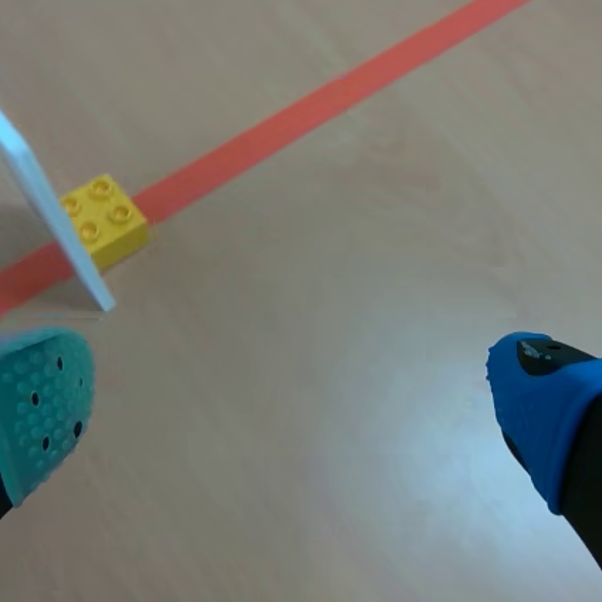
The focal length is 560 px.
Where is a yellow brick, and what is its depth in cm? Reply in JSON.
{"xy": [102, 220], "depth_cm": 25.3}
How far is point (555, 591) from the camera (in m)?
0.24
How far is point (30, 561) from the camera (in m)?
0.23
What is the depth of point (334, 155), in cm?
29.9
